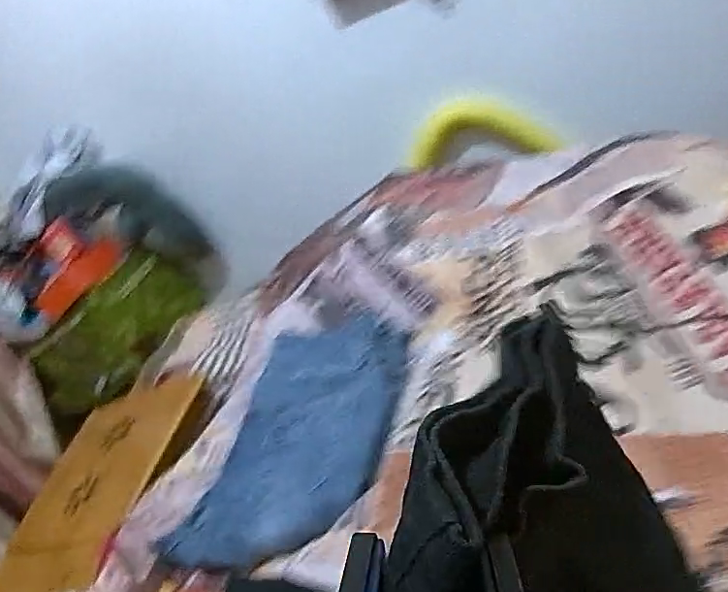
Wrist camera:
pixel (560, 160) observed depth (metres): 0.75
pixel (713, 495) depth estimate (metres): 0.30
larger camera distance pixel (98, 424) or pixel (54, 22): pixel (54, 22)
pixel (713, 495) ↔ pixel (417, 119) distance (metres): 1.40
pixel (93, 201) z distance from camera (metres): 1.68
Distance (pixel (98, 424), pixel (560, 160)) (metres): 0.91
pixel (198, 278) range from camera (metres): 1.99
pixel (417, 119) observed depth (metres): 1.57
